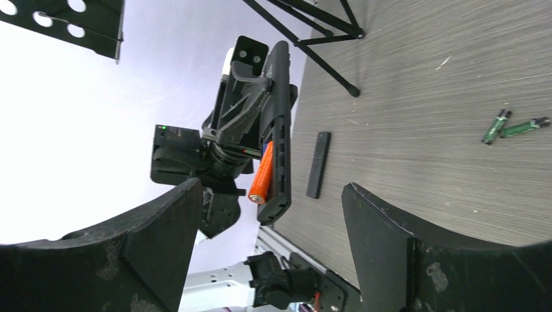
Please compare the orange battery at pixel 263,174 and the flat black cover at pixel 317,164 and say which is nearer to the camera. The orange battery.
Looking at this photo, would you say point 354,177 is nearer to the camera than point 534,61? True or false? False.
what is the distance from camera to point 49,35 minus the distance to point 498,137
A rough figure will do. Approx. 11 centimetres.
